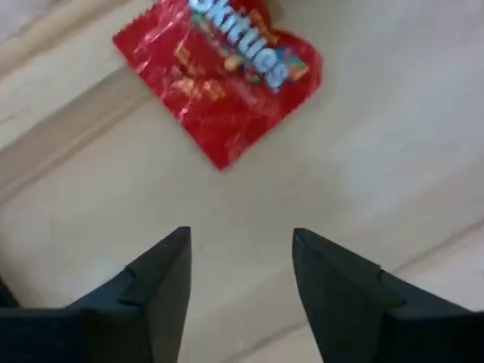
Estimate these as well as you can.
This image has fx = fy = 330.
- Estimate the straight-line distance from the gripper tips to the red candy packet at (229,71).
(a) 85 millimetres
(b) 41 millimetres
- a
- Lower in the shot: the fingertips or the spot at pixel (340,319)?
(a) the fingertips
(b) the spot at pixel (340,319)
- b
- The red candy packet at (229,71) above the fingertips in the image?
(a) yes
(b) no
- a
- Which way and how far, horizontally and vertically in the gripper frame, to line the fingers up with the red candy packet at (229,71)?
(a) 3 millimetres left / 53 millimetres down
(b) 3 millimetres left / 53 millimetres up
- b
